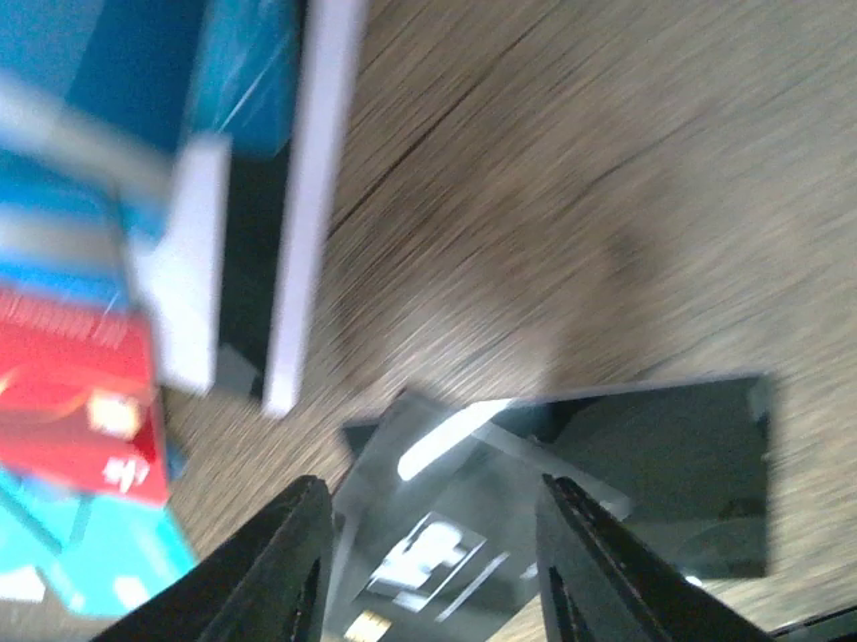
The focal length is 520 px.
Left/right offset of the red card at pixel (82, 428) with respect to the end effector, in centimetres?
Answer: Left: 8.2 centimetres
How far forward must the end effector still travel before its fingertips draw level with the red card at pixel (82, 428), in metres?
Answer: 0.026 metres
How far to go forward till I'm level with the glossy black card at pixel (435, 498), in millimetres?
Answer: 17 millimetres
